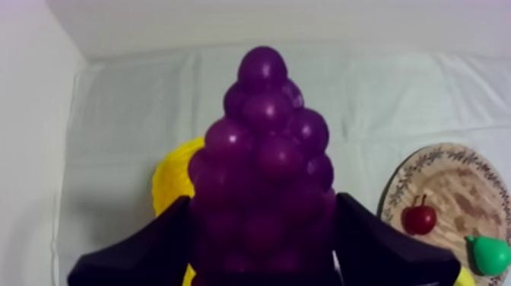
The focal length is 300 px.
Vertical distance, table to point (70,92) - 1.7 cm
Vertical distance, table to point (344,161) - 0.0 cm
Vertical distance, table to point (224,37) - 1.9 cm
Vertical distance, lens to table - 45.5 cm
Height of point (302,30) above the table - 2.8 cm
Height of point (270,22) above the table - 4.9 cm
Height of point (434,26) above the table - 6.4 cm
